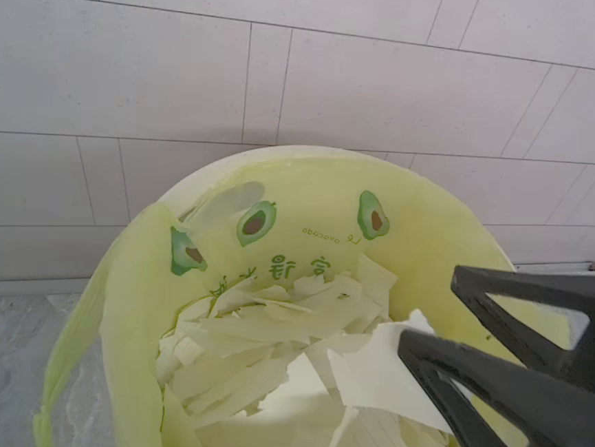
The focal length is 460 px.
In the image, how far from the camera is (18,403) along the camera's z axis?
0.503 meters

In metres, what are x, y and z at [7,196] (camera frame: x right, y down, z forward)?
(-0.295, -0.027, 0.525)

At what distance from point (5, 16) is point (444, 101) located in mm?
405

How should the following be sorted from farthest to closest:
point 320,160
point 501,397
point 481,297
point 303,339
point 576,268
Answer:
point 576,268
point 303,339
point 320,160
point 481,297
point 501,397

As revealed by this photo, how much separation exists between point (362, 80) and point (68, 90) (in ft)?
0.899

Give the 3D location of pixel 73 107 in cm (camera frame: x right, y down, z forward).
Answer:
(-20.5, -10.2, 46.3)

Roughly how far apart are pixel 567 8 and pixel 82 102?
47.4 cm

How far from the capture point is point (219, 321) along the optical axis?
0.386 meters

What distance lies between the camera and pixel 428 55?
1.463 feet

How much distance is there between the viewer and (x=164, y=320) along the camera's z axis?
0.355 metres

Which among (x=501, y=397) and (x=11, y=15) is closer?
(x=501, y=397)

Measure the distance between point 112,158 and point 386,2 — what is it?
0.311 metres

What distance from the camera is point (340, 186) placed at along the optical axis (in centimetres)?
37.6

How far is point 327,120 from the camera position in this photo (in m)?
0.494

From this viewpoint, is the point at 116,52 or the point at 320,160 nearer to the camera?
the point at 320,160

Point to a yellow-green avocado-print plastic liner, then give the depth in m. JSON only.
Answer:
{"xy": [117, 348], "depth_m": 0.270}

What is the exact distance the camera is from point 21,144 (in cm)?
48.5

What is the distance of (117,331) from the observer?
27.4 centimetres
